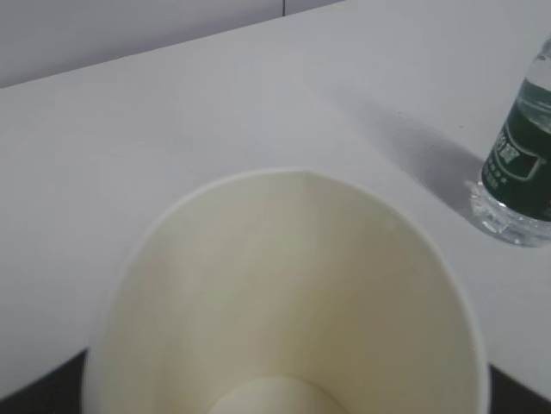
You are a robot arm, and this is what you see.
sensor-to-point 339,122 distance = 33.6 cm
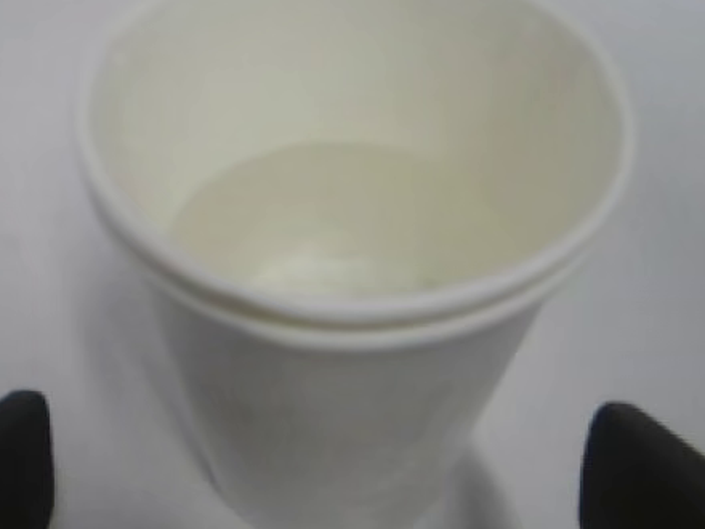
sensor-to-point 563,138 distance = 24.3 cm
